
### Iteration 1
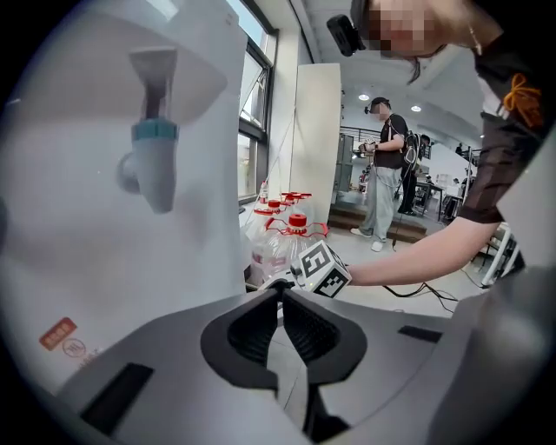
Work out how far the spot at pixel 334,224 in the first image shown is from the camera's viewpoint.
The depth is 1.862 meters.
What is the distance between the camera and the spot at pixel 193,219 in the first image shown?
Estimated at 0.103 meters.

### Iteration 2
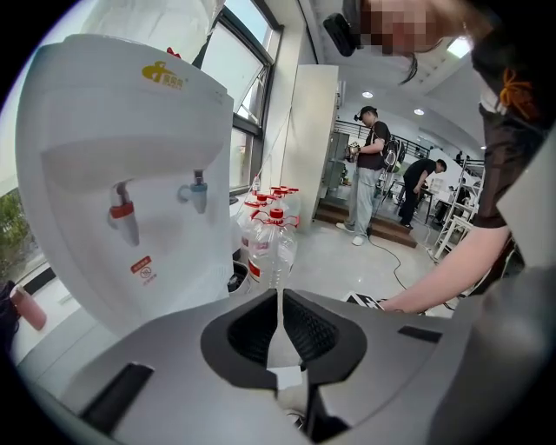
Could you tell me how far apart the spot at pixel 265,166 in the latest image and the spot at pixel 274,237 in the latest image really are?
Close to 1.067 meters.

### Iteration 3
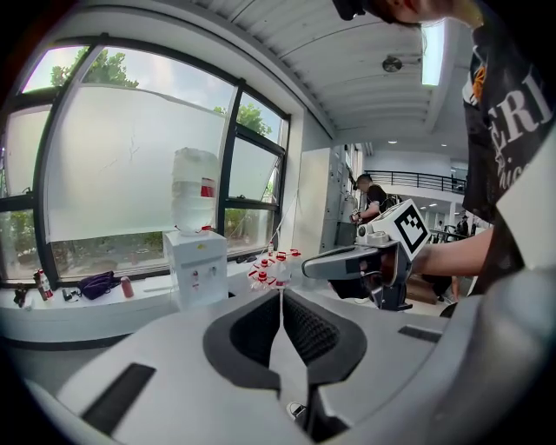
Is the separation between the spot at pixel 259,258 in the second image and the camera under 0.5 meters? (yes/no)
No
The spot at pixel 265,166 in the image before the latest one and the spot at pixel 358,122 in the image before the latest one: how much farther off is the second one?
Close to 3.585 meters.
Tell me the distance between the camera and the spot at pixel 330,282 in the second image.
Looks like 0.941 meters.
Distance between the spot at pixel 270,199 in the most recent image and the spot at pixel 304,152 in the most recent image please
They're about 0.827 meters apart.
